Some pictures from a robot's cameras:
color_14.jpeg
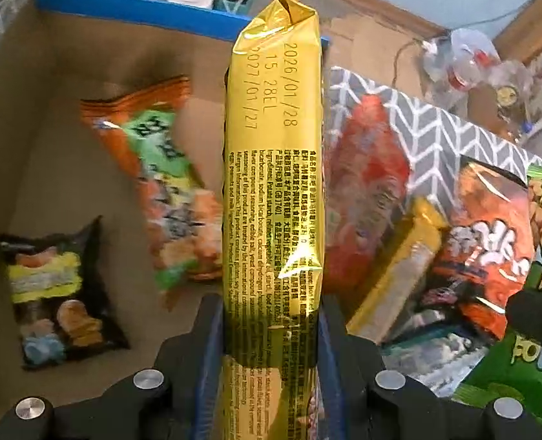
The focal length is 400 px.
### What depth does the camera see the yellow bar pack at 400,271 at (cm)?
~28.7 cm.

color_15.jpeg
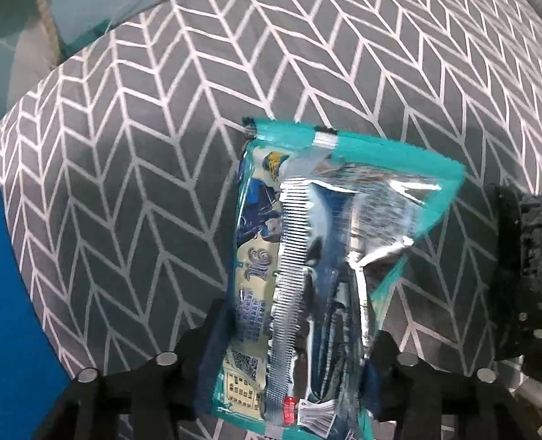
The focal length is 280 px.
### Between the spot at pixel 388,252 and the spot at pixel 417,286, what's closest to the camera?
The spot at pixel 388,252.

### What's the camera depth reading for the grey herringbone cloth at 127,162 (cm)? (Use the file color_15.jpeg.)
~11.4 cm.

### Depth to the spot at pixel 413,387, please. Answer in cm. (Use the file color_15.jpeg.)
~5.9 cm.

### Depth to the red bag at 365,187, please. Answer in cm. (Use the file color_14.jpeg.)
~29.6 cm.

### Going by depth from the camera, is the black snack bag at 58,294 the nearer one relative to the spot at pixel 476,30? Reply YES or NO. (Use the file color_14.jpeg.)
YES.

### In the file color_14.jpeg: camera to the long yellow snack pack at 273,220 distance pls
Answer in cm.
~11.1 cm.

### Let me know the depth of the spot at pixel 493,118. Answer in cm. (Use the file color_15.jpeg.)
~11.1 cm.

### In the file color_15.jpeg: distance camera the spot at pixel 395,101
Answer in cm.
~11.3 cm.

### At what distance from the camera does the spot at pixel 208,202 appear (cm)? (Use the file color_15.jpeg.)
~11.0 cm.

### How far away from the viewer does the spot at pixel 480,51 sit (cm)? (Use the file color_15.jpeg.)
~11.7 cm.

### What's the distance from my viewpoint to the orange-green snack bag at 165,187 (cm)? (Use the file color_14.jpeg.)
~24.9 cm.

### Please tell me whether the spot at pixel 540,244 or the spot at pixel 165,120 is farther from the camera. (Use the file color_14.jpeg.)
The spot at pixel 165,120.

